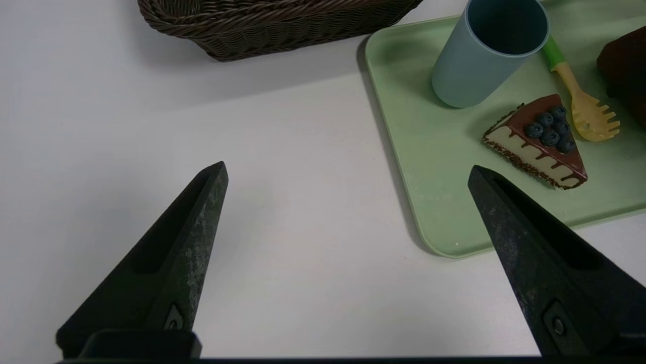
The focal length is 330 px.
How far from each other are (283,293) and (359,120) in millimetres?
197

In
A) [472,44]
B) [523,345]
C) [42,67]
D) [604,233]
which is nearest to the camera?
[472,44]

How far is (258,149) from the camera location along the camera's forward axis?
0.35 meters

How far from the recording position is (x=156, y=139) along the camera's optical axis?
0.35 metres

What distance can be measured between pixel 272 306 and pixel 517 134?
28.5 cm

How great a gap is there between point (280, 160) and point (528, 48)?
9.95 inches

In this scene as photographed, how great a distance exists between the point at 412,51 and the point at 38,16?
44.9 cm

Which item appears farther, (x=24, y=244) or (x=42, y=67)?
(x=42, y=67)

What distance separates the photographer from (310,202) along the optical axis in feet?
1.09

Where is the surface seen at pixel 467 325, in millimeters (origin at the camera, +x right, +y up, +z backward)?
(137, -133, -305)

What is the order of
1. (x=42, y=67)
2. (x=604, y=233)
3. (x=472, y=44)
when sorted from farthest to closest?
(x=42, y=67), (x=604, y=233), (x=472, y=44)

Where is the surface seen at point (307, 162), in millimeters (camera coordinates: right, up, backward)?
(-16, 23, -345)

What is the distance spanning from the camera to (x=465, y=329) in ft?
1.00

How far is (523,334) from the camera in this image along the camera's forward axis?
0.30m

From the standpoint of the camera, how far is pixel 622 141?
1.172 feet

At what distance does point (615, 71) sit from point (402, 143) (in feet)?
0.81

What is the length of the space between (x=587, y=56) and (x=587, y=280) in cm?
44.0

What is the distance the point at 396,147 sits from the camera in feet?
1.12

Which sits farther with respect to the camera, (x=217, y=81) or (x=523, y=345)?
(x=217, y=81)

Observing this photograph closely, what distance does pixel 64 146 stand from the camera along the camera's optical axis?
345 millimetres

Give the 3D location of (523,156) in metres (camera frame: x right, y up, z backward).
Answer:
(0.204, 0.027, -0.327)

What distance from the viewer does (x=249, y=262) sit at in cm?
31.7
